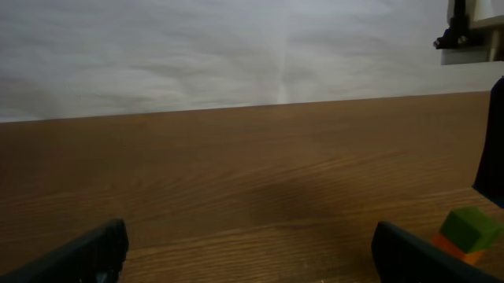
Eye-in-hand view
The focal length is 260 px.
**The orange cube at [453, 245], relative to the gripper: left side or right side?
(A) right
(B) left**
(A) right

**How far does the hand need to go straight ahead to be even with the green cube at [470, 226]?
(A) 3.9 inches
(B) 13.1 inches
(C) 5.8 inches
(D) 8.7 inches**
(A) 3.9 inches

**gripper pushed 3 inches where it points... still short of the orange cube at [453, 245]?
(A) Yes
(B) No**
(A) Yes

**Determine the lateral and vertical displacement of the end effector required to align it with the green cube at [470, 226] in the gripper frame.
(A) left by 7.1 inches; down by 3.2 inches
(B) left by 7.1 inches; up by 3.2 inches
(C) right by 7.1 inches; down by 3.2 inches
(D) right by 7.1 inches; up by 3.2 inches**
(C) right by 7.1 inches; down by 3.2 inches

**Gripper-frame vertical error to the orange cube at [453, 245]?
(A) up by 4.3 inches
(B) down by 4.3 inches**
(B) down by 4.3 inches

